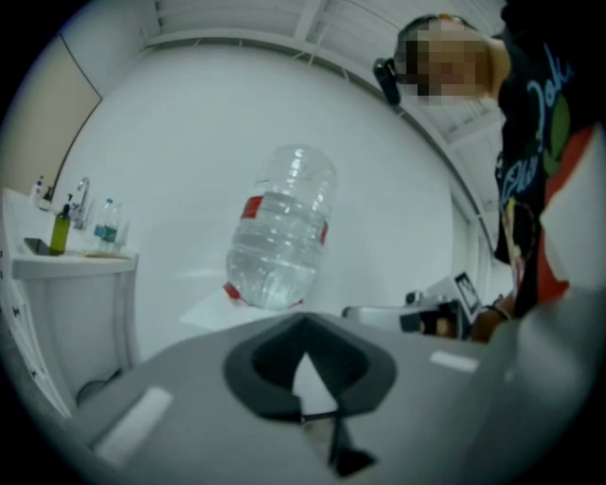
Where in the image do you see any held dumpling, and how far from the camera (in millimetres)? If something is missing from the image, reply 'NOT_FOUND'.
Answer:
NOT_FOUND
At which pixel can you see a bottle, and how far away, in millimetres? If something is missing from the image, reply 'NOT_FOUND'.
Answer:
(281, 231), 302 mm
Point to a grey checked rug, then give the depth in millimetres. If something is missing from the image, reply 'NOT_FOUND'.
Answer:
NOT_FOUND
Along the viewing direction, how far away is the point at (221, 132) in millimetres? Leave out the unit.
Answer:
546
